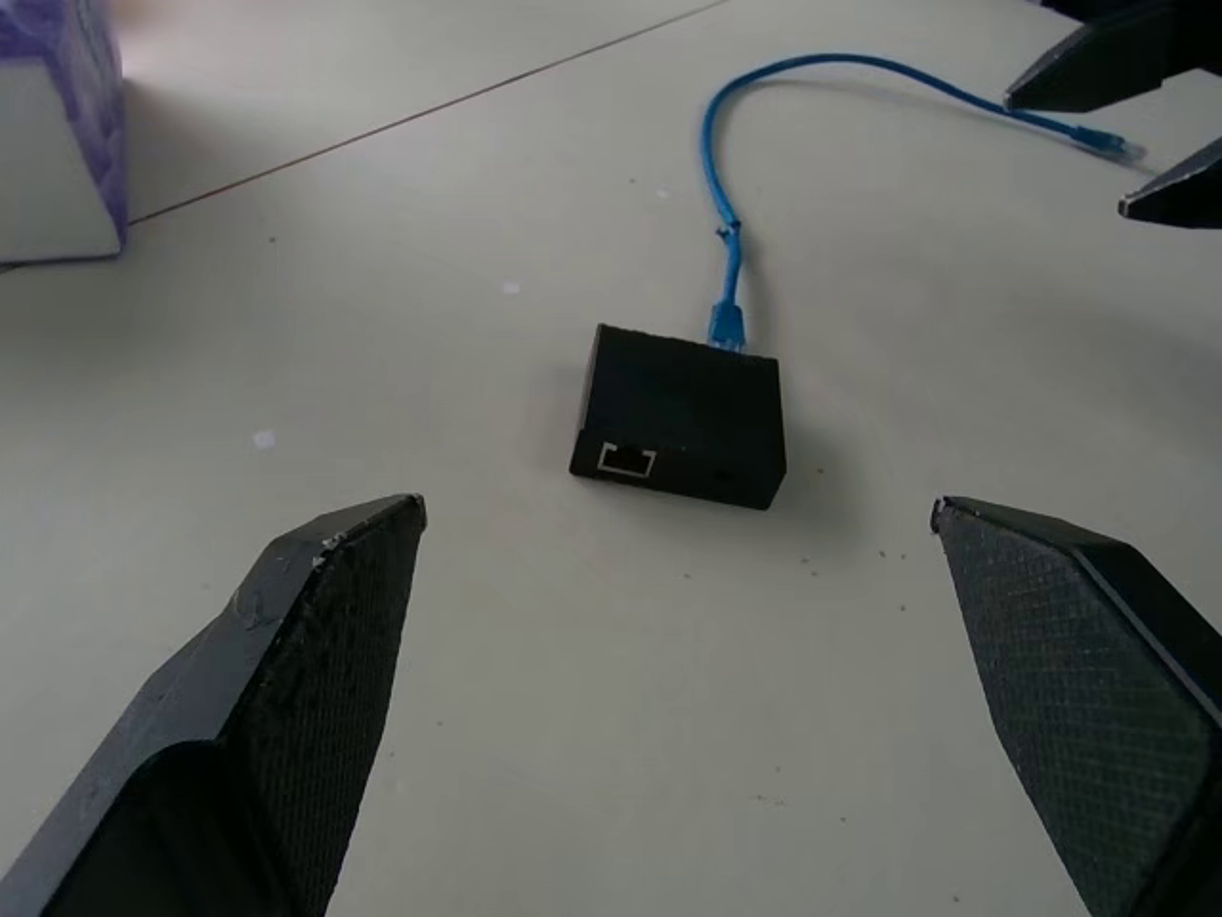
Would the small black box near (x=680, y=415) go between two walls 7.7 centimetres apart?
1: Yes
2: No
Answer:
1
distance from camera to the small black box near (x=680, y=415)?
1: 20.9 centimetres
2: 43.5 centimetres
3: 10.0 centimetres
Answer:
1
